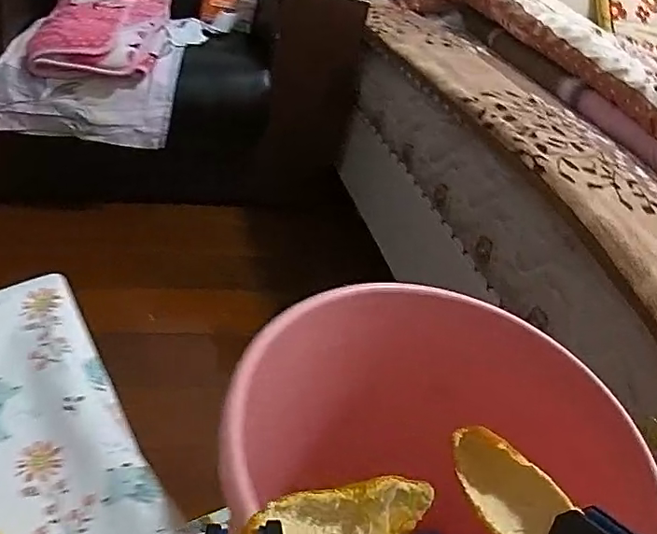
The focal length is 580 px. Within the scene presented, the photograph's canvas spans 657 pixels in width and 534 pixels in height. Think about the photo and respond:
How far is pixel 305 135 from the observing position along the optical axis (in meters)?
1.257

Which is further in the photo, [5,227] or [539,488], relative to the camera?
[5,227]

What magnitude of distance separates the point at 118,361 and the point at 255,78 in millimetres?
640

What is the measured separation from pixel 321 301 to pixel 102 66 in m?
0.914

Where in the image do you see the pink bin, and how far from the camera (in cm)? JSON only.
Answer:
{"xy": [251, 362], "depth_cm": 23.6}

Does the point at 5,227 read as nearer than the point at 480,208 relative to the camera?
No

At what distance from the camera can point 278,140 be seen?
1.245 m

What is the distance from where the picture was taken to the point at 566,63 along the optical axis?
39.28 inches

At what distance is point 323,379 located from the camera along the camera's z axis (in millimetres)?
304

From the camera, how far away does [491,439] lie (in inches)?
7.96

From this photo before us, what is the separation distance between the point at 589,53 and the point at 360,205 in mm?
584

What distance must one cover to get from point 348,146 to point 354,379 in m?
1.043

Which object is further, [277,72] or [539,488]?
[277,72]

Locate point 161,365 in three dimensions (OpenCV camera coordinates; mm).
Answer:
(-274, 159, 913)

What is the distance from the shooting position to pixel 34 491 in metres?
0.200

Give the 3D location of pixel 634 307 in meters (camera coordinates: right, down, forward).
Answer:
(0.313, 0.025, 0.531)

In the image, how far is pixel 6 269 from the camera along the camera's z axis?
101.7 centimetres

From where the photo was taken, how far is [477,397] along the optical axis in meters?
0.337
